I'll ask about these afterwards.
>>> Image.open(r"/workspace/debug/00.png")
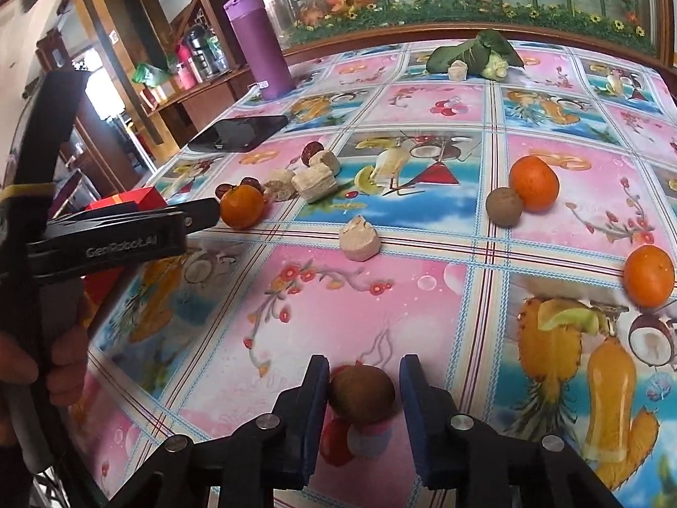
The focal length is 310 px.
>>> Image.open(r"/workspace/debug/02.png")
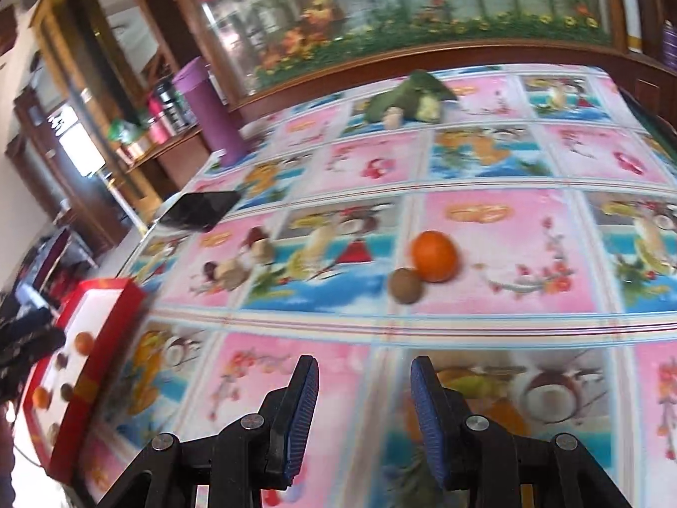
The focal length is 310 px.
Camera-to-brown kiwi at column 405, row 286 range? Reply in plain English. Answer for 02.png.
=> The brown kiwi at column 405, row 286 sits about 0.188 metres away.
